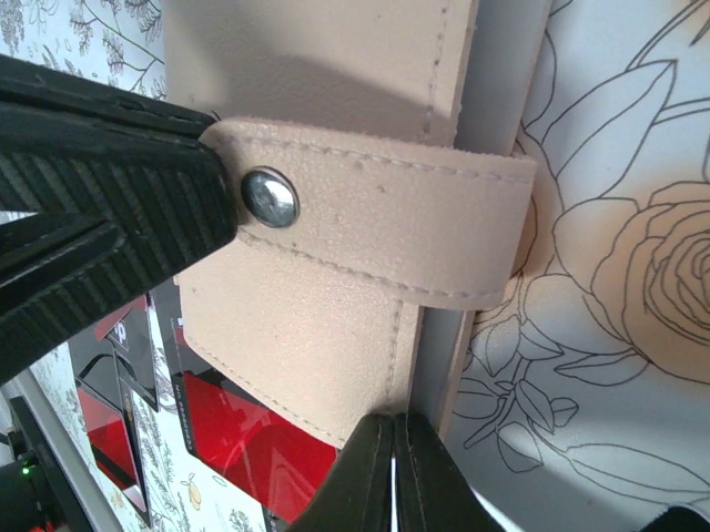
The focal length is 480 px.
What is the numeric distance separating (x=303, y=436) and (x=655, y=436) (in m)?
0.093

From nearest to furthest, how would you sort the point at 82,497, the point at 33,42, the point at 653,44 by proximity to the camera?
the point at 653,44 < the point at 33,42 < the point at 82,497

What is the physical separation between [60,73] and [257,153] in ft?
0.094

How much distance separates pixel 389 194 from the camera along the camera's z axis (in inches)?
2.57

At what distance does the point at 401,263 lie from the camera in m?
0.068

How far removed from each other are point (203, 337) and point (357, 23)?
3.35 inches

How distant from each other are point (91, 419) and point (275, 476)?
200 mm

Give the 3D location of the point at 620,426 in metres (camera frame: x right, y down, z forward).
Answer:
(0.039, 0.024, 0.067)

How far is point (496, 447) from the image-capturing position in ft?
0.278

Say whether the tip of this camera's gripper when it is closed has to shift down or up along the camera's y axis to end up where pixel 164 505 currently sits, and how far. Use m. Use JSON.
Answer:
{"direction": "down", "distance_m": 0.081}

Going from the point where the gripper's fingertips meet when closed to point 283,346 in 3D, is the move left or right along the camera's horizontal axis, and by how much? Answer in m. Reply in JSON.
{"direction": "left", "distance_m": 0.024}

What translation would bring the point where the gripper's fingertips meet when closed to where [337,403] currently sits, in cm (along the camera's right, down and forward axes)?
(-1.3, -0.7, 0.2)

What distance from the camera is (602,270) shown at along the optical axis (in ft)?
0.214

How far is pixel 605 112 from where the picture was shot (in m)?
0.061

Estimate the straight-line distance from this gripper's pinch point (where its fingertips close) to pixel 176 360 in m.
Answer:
0.117

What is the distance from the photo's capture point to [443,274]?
0.219ft

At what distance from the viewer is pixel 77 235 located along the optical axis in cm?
7.5

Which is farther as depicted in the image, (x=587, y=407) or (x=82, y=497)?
(x=82, y=497)

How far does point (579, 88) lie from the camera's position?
0.063 meters

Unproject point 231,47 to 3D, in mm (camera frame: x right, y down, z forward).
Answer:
(-22, -39, 87)

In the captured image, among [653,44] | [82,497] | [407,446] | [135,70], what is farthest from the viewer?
[82,497]

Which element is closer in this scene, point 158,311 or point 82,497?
point 158,311

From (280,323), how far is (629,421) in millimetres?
67

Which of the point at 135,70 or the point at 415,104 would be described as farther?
the point at 135,70

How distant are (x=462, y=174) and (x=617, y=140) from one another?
0.021 m

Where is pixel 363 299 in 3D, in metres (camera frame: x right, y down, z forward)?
(0.002, 0.006, 0.084)

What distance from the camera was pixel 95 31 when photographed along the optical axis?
0.594ft
